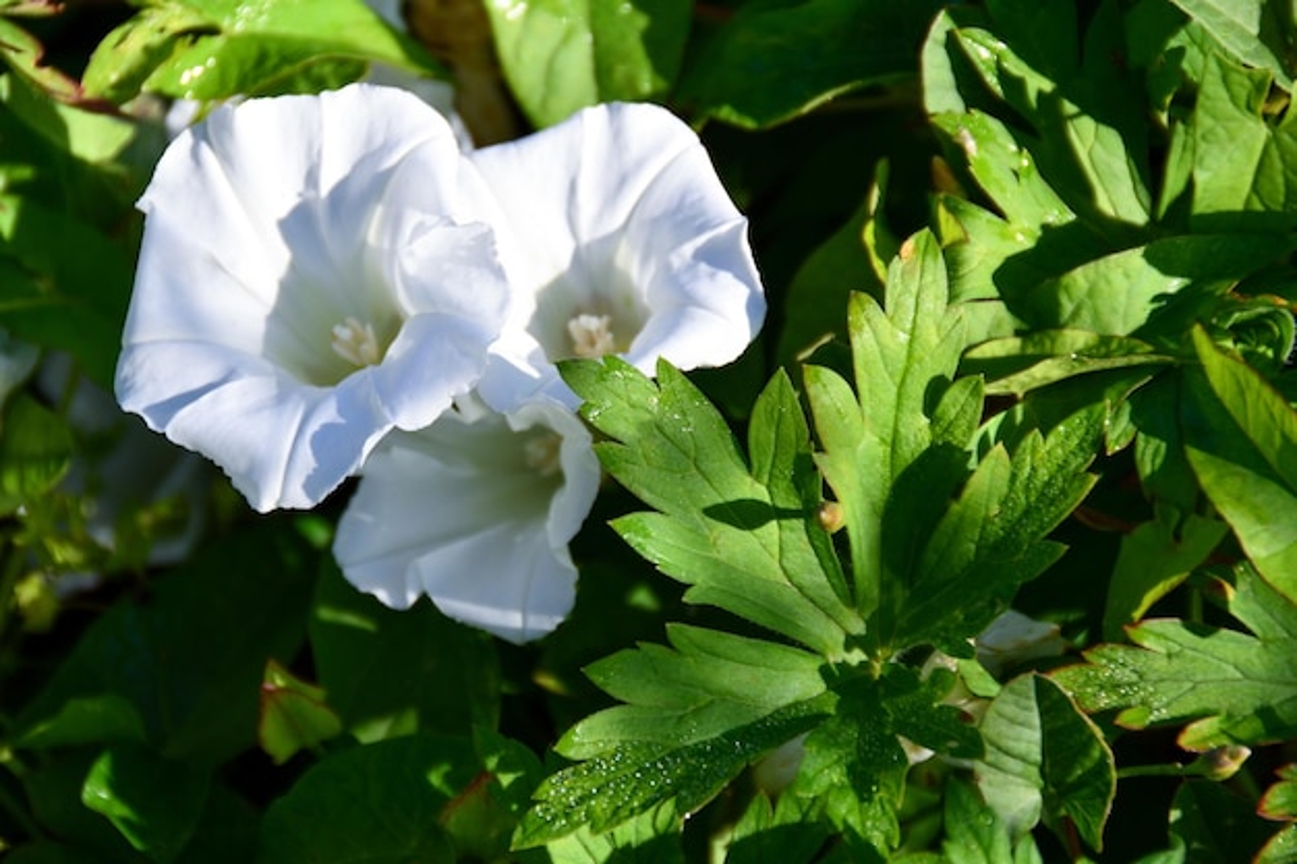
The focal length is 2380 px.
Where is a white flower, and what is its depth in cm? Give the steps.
Position in the image: (307, 289)
Opposite edges: (212, 458), (415, 98)
Apparent size = √((415 − 212)² + (458 − 98)²) = 413 px
Actual size ≈ 6.0 cm
Depth = focal length × actual size / apparent size = 2380 × 6.0 / 413 = 34.6 cm
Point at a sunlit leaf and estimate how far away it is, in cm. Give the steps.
Position in the image: (722, 500)
Opposite edges: (597, 363), (844, 639)
Apparent size = √((844 − 597)² + (639 − 363)²) = 370 px
Actual size ≈ 4.9 cm
Depth = focal length × actual size / apparent size = 2380 × 4.9 / 370 = 31.5 cm
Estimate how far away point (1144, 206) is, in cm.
34.9
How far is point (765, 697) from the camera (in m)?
0.315
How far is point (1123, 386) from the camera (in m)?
0.330
